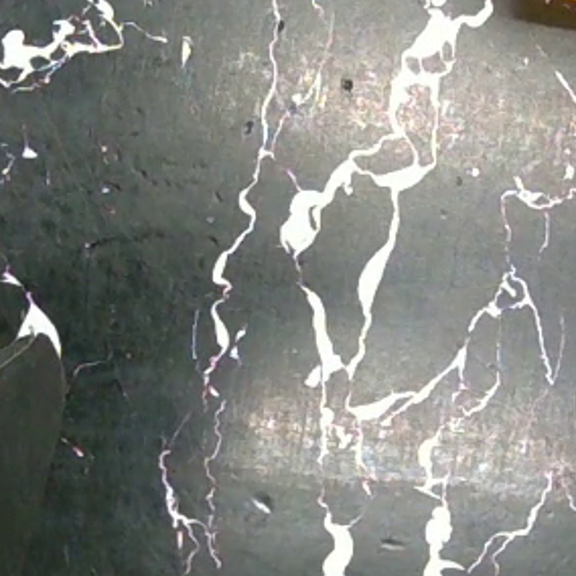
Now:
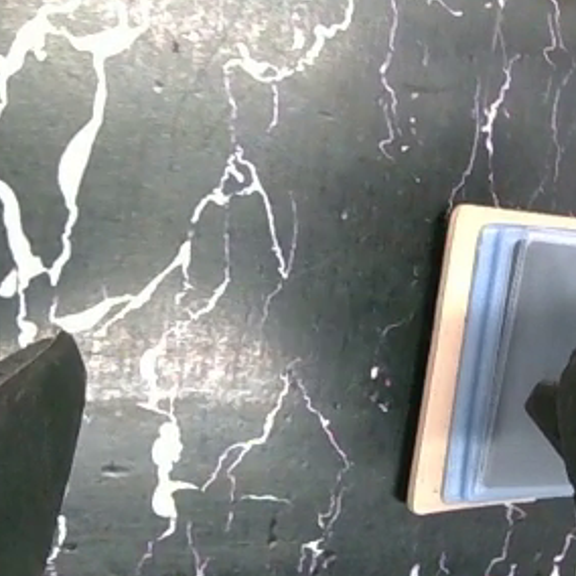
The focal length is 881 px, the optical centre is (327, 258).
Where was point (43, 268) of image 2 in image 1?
[342, 365]
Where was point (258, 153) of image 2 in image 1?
[530, 271]
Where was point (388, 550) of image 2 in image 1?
out of view
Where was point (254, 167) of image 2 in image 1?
[526, 283]
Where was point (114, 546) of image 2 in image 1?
out of view
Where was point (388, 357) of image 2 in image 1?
out of view
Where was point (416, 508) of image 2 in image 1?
out of view
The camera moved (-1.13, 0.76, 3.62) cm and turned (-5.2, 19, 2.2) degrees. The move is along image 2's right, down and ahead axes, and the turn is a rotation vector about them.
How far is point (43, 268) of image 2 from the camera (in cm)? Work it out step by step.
In image 1: (342, 365)
Lens distortion: small
Without the rotation = (342, 365) rotated by (5.2, -19, -2.2) degrees = (44, 292)
Parallax in y = 292 - 268 = 24 px
Pixels from centre = 292 - 258 = 34 px
Depth = (focal length * move down - pixels from centre * move ahead) / parallax = (881 * 0.76 - 34 * 3.62) / 24 = (669.56 - 123.08) / 24 = 546.48 / 24 = 22.8 cm
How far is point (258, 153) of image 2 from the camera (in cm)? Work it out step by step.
In image 1: (530, 271)
Lens distortion: small
Without the rotation = (530, 271) rotated by (5.2, -19, -2.2) degrees = (233, 189)
Parallax in y = 189 - 153 = 36 px
Pixels from centre = 189 - 258 = -69 px
Depth = (focal length * move down - pixels from centre * move ahead) / parallax = (881 * 0.76 - (-69) * 3.62) / 36 = (669.56 - (-249.78)) / 36 = 919.34 / 36 = 25.5 cm
